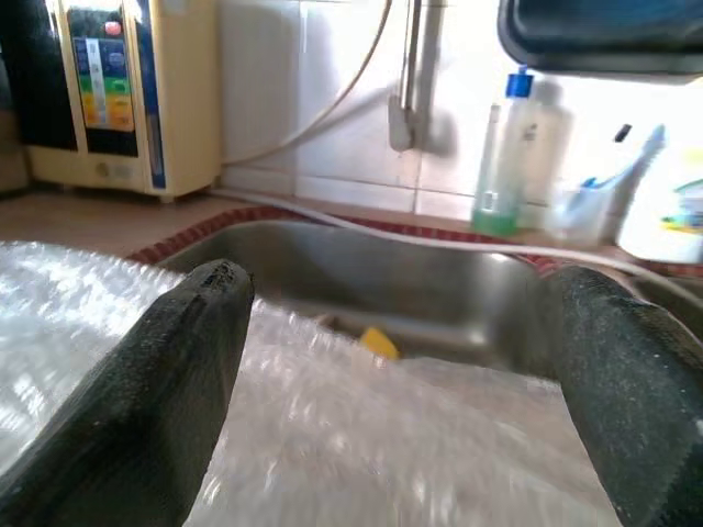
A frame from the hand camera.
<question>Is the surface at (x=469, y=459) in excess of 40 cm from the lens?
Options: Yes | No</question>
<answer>No</answer>
